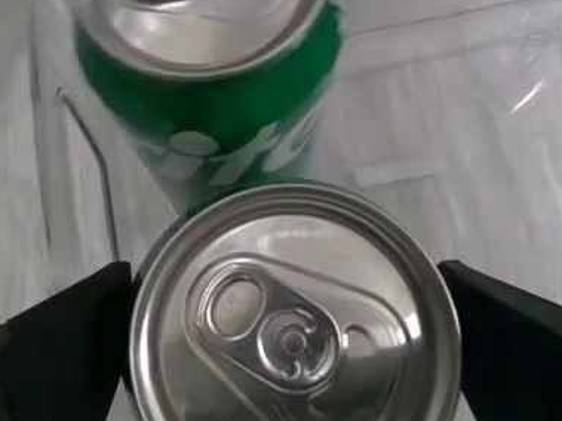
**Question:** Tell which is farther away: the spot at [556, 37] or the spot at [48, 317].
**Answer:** the spot at [556, 37]

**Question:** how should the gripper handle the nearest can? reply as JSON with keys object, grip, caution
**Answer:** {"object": "nearest can", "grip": "hold it by the sides with even, moderate force", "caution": "don't squeeze hard enough to dent it, and don't catch the pull tab"}

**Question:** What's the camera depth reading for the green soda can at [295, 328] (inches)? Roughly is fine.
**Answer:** 3 inches

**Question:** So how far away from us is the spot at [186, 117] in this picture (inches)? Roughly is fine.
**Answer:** 4 inches

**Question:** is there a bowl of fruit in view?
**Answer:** No, there's no bowl of fruit in view.

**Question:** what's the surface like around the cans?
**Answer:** It's a pale, whitish-grey surface with clear, shiny plastic around the cans.

